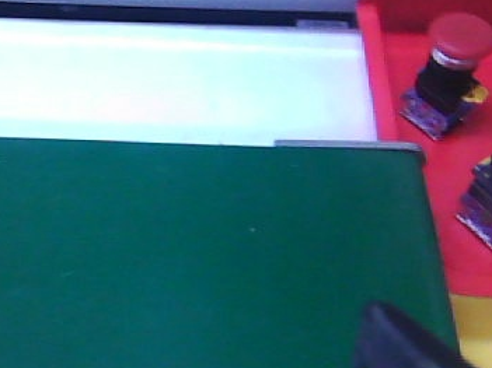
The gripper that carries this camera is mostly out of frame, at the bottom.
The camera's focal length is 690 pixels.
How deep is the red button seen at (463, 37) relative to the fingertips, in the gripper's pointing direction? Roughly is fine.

About 31 cm.

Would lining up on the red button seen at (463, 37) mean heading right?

yes

